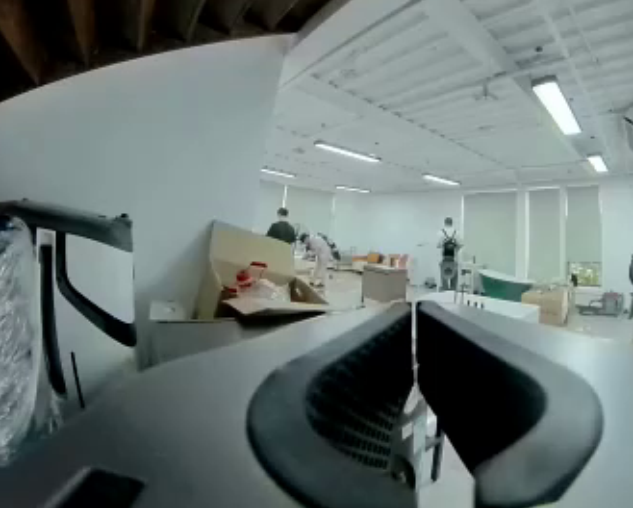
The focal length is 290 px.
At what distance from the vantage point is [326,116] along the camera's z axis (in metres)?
3.332

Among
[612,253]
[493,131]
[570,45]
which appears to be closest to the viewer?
[570,45]

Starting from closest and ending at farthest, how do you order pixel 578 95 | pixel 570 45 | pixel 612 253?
pixel 570 45, pixel 578 95, pixel 612 253

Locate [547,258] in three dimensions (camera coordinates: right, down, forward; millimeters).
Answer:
(4407, 371, 4646)

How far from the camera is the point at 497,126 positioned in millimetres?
2778

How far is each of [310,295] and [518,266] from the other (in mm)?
5105

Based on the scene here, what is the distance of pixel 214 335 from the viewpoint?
0.860m

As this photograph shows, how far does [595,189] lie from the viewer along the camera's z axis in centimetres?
377.2

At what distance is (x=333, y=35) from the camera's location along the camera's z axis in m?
1.480

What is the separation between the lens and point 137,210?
61.12 inches

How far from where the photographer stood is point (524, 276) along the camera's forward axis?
4937mm

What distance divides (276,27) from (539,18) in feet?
5.833

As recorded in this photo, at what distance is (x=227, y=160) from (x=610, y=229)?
600.7 centimetres

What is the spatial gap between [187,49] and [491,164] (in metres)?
4.699

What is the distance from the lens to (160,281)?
65.80 inches

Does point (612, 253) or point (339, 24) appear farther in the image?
point (612, 253)

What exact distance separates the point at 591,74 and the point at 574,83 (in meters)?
0.189

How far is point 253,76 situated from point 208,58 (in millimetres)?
306

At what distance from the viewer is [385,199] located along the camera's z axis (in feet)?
20.589

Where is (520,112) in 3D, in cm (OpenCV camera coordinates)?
(212.7, -142.7, 230.3)

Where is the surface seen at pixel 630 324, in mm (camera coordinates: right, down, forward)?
(4556, 1528, 2976)

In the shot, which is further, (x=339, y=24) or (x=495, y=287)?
(x=495, y=287)

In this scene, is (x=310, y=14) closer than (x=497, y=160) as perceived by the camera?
Yes
